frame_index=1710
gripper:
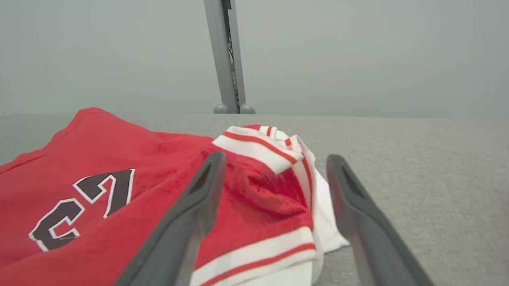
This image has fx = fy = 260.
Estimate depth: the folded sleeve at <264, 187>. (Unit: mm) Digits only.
138
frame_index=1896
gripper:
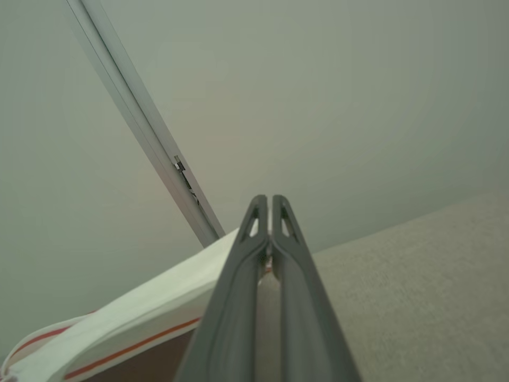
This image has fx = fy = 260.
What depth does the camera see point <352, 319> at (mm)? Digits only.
212
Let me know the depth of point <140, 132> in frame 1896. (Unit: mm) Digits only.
532
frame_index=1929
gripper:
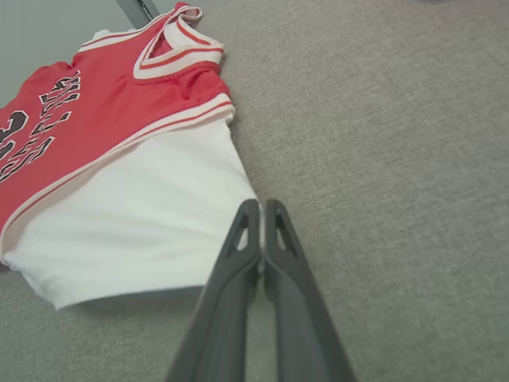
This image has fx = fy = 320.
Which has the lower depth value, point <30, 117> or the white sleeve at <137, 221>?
white sleeve at <137, 221>
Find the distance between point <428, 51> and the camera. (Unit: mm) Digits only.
166
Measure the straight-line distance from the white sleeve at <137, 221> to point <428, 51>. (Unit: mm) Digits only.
175
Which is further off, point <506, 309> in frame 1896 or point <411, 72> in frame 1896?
point <411, 72> in frame 1896
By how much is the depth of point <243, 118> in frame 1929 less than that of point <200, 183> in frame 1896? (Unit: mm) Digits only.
383
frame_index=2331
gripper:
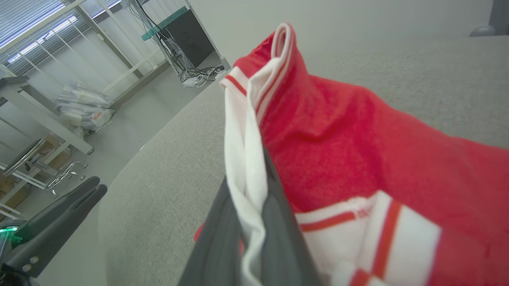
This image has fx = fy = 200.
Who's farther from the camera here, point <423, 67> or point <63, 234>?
point <423, 67>
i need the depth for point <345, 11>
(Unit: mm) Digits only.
518
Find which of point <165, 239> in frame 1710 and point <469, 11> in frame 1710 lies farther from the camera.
point <469, 11> in frame 1710
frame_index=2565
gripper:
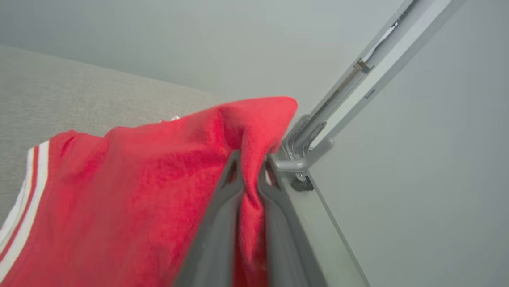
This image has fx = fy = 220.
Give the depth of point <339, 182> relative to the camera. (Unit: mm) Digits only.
744
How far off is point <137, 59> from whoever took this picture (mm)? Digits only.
570
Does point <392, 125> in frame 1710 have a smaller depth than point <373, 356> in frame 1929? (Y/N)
N
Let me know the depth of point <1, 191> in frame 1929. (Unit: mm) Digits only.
240
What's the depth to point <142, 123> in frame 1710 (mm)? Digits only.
399
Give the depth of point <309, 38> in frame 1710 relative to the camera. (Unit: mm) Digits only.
559
